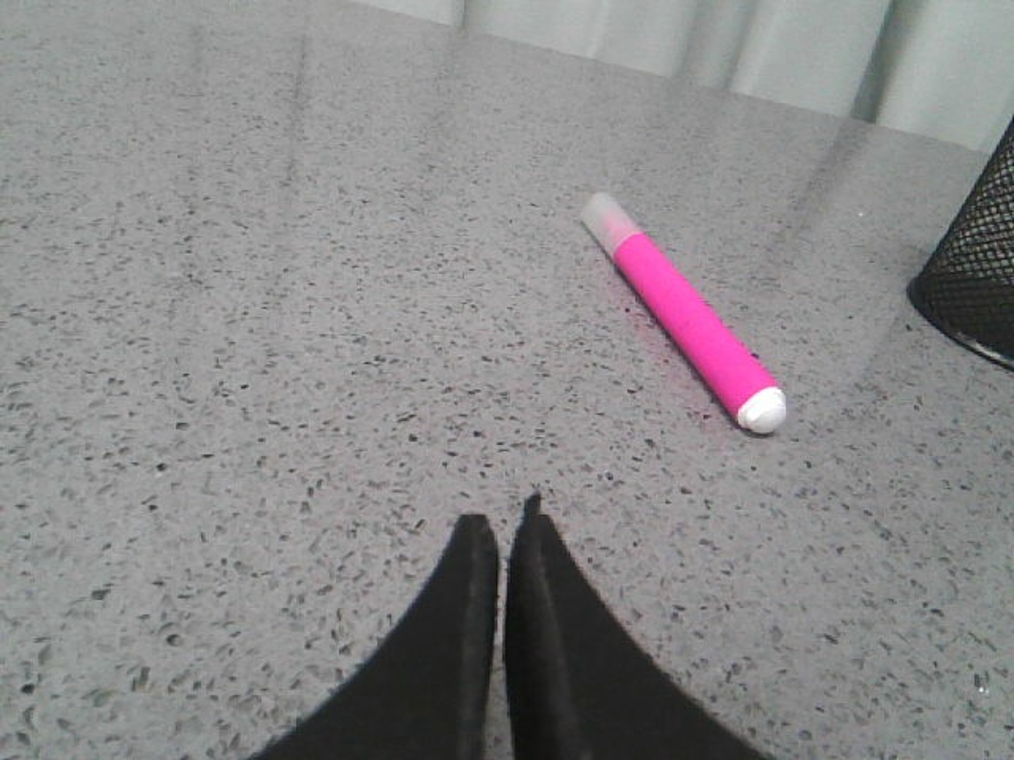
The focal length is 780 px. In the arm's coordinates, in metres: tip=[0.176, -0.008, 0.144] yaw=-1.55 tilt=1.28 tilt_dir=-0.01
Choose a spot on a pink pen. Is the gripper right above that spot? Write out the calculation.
Pink pen: at (683, 312)
Spot straight below the gripper: (466, 719)
Gap right in the picture ~ 0.066 m
Gap up in the picture ~ 0.142 m
Picture right, in the arm's axes = (cos(yaw), sin(yaw)) = (cos(-1.55), sin(-1.55)) = (0.021, -1.000)
Picture up, in the arm's axes = (-sin(yaw), cos(yaw)) = (1.000, 0.021)
Move = gap right * picture right + gap up * picture up = 0.066 * (0.021, -1.000) + 0.142 * (1.000, 0.021) = (0.143, -0.063) m
Target = tip + move = (0.176, -0.008) + (0.143, -0.063) = (0.319, -0.071) m
Distance to move = sqrt(0.143**2 + (-0.063)**2) = 0.156 m
Lined up (within 0.02 m)? 0.156 >= 0.02, so no
